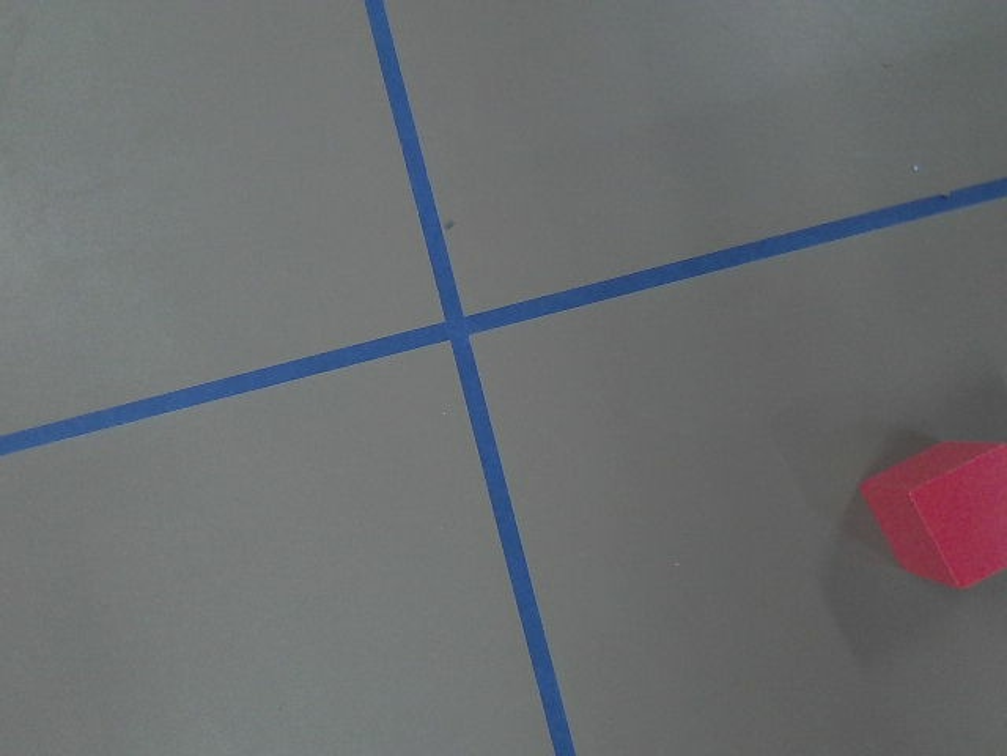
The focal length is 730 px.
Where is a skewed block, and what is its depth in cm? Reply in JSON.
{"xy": [938, 504], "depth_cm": 32.8}
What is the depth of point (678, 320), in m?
0.383
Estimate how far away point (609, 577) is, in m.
0.374
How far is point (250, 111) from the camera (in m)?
0.396
